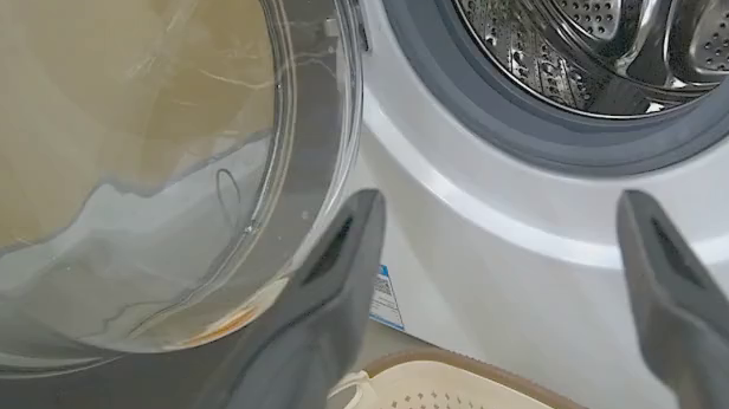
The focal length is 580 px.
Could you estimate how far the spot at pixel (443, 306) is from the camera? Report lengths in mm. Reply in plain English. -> From the lens, the spot at pixel (443, 306) is about 656 millimeters away.
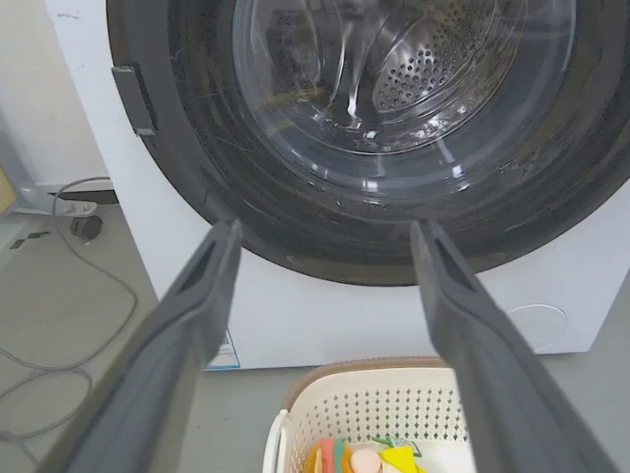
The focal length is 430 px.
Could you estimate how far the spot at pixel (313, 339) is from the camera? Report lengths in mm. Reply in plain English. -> From the lens, the spot at pixel (313, 339) is about 614 millimeters away.
